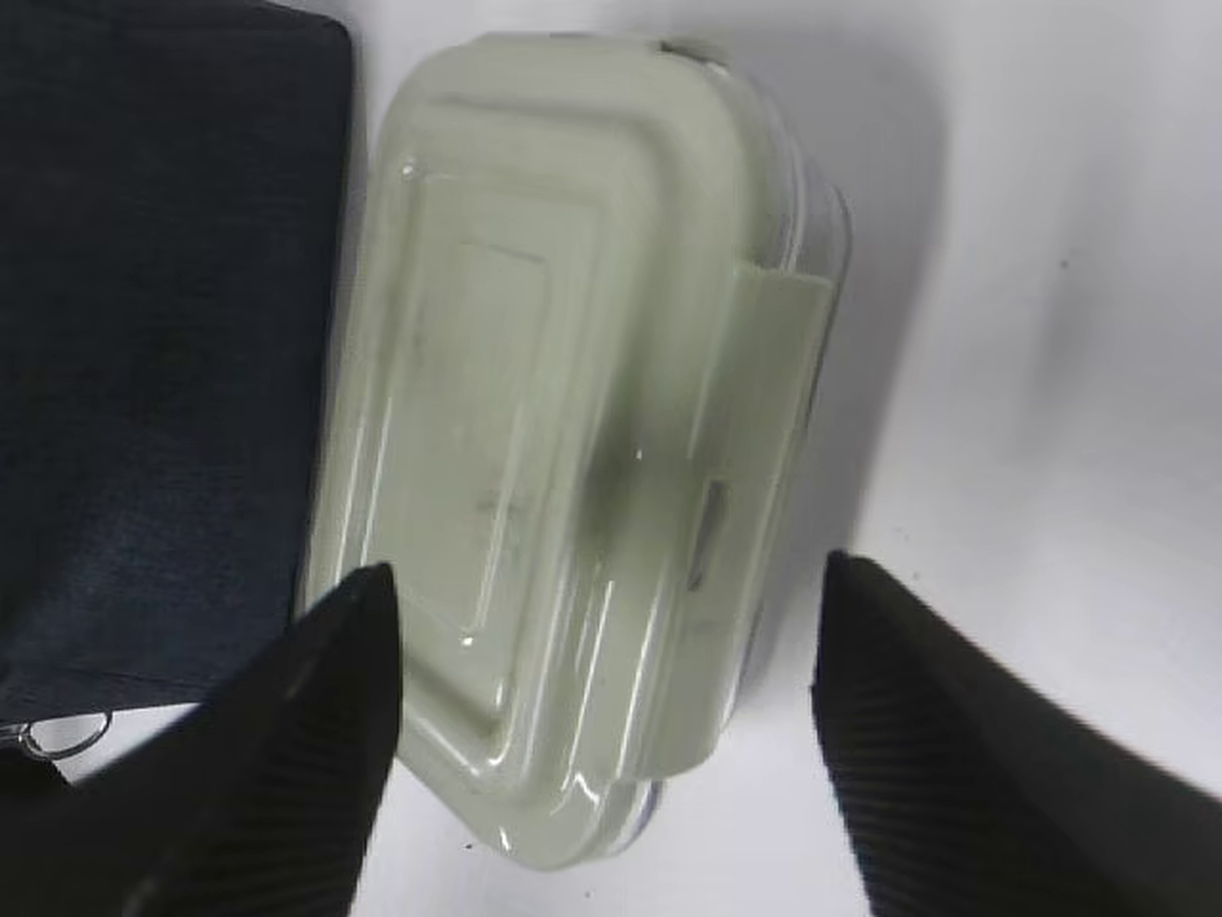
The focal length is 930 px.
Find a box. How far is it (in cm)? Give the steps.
Position in the image: (554, 421)
Endpoints: (464, 823), (652, 41)
Span in pixels = √((652 - 464)² + (823 - 41)²) = 804 px
True span ≈ 15.1 cm
Depth = focal length · true span / span in pixels = 930 · 15.1 / 804 = 17.5 cm
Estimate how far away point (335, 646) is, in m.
0.094
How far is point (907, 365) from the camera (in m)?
0.185
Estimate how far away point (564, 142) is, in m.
0.163
